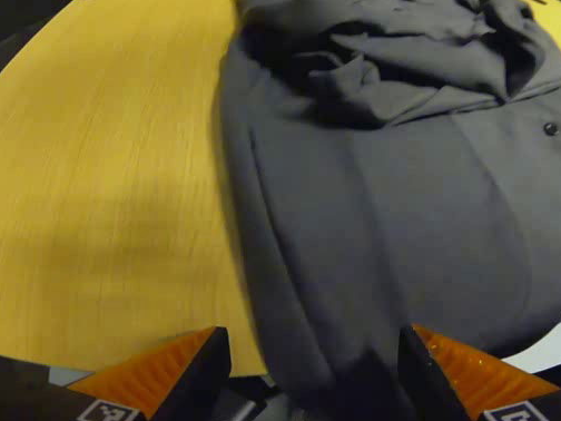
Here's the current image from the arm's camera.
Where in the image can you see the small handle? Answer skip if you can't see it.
skip

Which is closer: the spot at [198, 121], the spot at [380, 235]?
the spot at [380, 235]

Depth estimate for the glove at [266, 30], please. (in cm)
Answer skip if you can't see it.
skip

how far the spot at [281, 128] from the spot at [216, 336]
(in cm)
16.1 cm

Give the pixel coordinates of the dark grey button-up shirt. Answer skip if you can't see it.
[429, 199]

